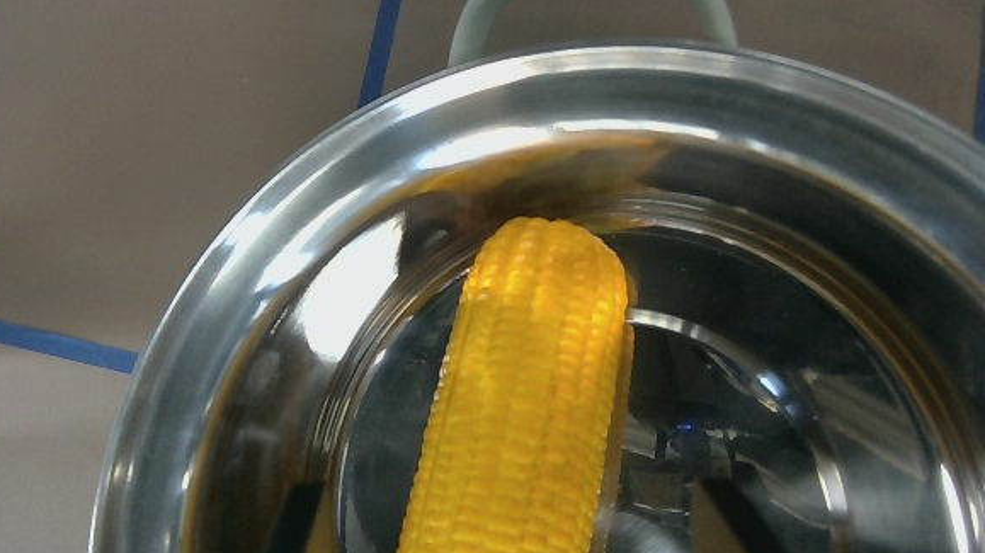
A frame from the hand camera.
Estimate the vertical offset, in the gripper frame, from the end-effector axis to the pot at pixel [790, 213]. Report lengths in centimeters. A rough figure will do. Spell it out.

Up: six centimetres.

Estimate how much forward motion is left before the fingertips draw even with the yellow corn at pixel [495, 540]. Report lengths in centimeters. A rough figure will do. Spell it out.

Four centimetres.

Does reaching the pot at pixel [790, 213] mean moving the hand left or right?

Right.

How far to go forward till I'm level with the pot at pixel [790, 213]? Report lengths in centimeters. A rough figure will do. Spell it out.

Four centimetres.

